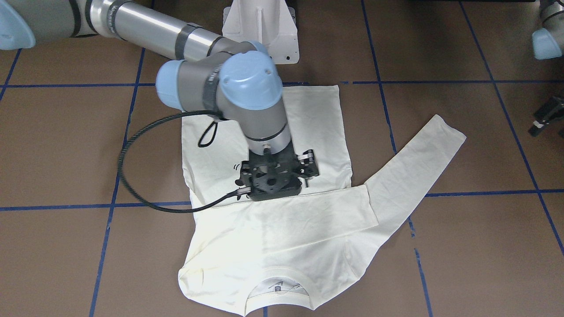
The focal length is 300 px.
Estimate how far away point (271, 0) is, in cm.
90.6
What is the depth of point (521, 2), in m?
1.221
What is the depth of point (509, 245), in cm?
81.3
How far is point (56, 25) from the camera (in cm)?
56.9
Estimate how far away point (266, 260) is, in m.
0.767
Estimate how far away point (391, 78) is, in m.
1.038
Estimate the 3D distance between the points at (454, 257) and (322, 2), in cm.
99.0
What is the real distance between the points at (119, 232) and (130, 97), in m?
0.426
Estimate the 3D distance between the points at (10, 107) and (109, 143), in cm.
34.6
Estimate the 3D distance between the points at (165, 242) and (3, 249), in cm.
39.0
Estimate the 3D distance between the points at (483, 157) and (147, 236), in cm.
98.8
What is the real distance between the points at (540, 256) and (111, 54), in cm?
141.2
